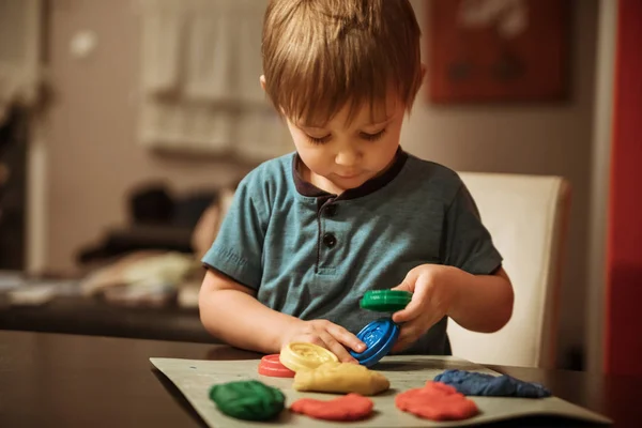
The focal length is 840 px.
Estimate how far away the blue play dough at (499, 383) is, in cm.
66.5
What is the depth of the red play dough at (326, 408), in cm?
60.6
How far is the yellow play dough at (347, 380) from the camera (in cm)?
67.3
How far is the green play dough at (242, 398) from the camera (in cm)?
60.2
